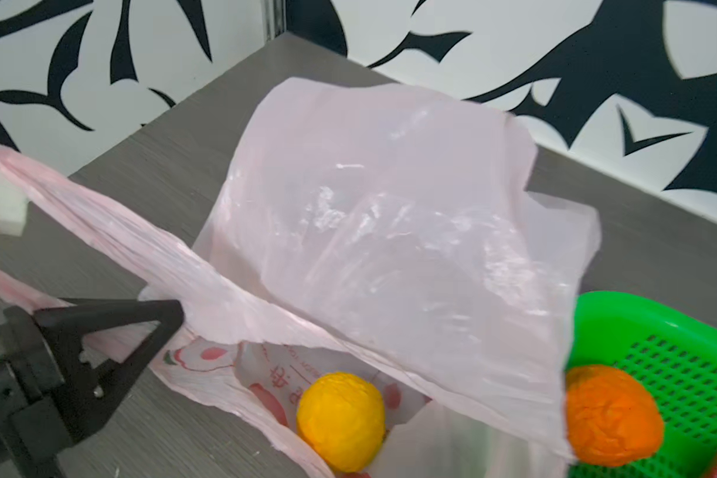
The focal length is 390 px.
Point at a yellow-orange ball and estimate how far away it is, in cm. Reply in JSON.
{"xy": [342, 421], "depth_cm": 27.3}
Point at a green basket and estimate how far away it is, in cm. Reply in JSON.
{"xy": [644, 319], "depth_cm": 29.6}
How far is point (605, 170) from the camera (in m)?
0.548
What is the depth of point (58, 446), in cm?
17.6
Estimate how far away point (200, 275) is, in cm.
22.3
